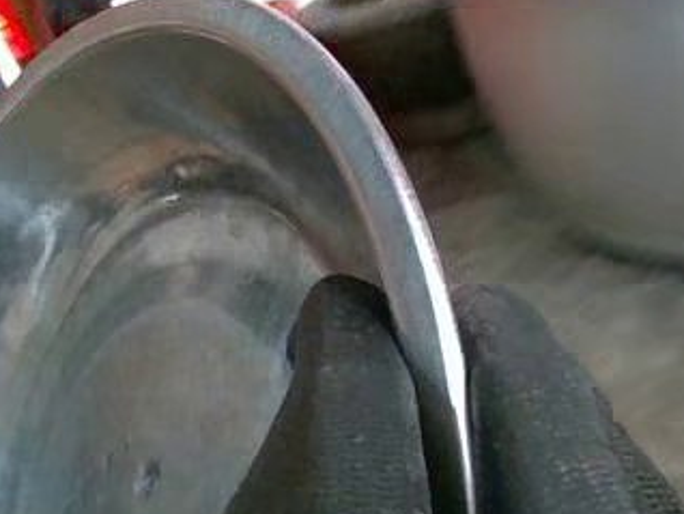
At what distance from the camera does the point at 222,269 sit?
15.7 cm

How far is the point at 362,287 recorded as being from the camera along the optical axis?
0.089 meters

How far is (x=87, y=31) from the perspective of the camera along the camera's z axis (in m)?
0.151

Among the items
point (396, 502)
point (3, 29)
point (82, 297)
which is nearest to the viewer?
point (396, 502)

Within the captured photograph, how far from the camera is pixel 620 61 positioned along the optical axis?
0.757 feet

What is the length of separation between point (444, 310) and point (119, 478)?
111mm

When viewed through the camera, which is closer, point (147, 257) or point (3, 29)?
point (147, 257)

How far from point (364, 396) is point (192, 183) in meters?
0.104

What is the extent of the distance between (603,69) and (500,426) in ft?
0.619

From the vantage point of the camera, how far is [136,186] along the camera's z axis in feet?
0.586

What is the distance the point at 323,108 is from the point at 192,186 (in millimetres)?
75

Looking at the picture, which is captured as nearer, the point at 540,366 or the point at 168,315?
the point at 540,366

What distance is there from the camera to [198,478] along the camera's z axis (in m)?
0.150

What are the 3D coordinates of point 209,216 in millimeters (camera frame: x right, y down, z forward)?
(-25, -8, 163)

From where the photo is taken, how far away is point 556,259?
31.9 cm

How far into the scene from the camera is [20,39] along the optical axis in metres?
0.376

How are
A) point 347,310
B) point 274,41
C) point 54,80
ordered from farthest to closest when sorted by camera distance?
point 54,80
point 274,41
point 347,310

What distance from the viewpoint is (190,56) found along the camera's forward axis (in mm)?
136

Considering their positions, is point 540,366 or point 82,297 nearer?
point 540,366

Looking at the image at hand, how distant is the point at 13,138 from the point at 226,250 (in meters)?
0.057

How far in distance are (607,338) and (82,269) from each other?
0.519ft

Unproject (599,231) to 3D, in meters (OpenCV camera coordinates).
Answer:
(0.087, -0.009, 0.299)

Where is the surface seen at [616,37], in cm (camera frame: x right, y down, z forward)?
(7.1, -5.7, 22.5)
